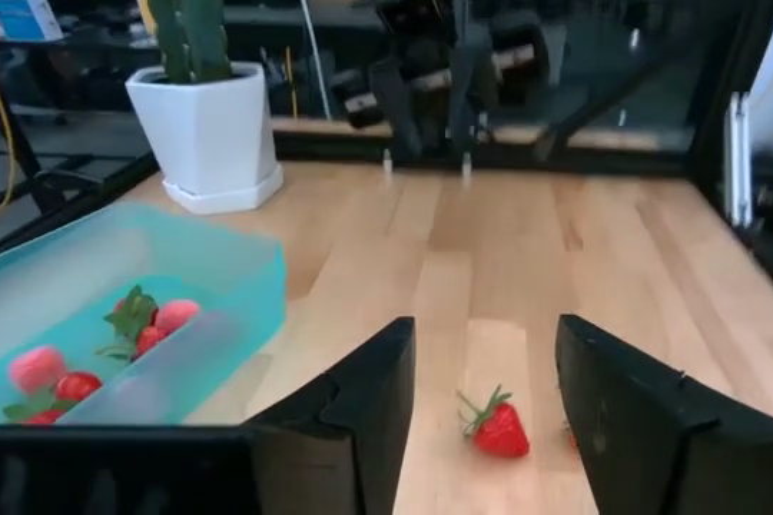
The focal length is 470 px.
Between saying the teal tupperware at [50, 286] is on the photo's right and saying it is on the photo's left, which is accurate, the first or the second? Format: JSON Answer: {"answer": "the second"}
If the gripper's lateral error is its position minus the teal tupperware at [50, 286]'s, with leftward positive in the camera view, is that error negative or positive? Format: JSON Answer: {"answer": "negative"}
